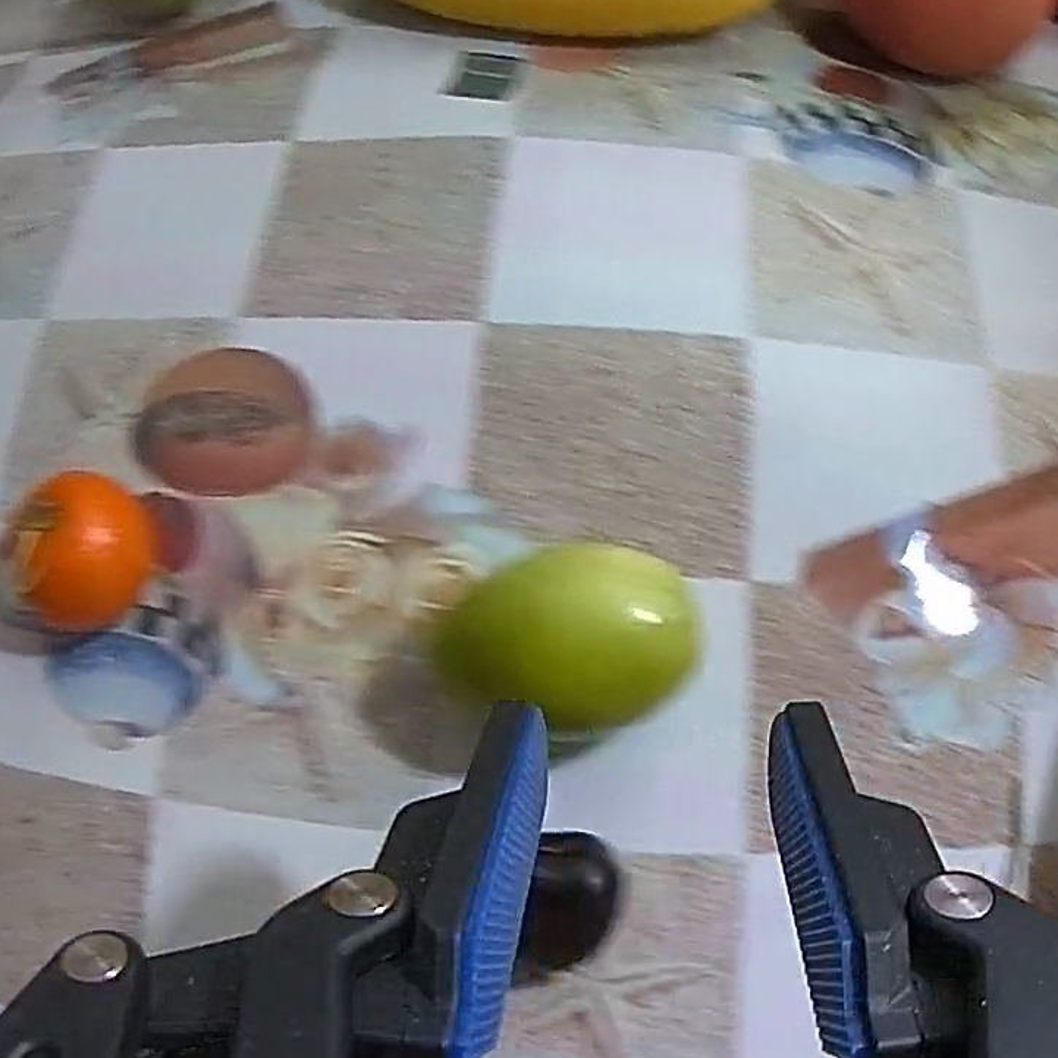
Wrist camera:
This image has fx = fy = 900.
How wide must the gripper open to fit around the green apple @ (578, 630), in inches? Digits only.
1.9
The dark fruit @ (571, 901) from the green apple @ (578, 630), distance, in inches? Digits only.
2.1
